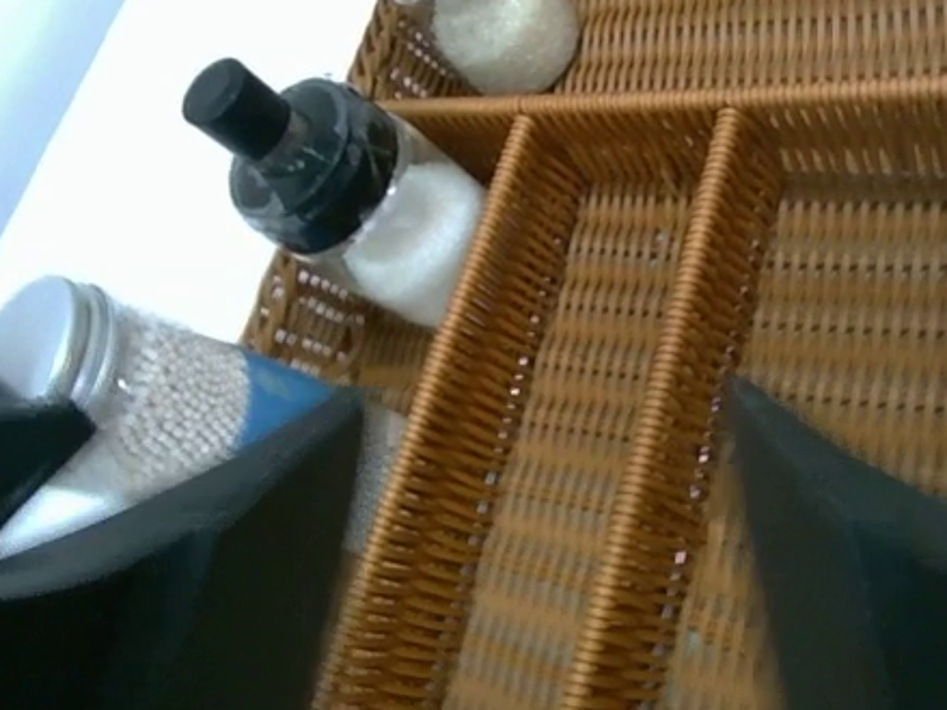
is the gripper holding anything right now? no, its fingers are spread apart and there's nothing gripped between them.
Q: lateral offset of the spot at (98, 389) from the end effector's fingertips. Report lengths in inches. Leave out the unit. Count right as positive. -4.8
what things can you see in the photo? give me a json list ["wicker basket with compartments", "clear bottle with a black cap and white contents", "clear jar of small whitish beads", "partly visible container with white grains", "dark gripper fingers"]
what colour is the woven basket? golden brown
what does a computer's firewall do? filters network traffic to block unwanted connections
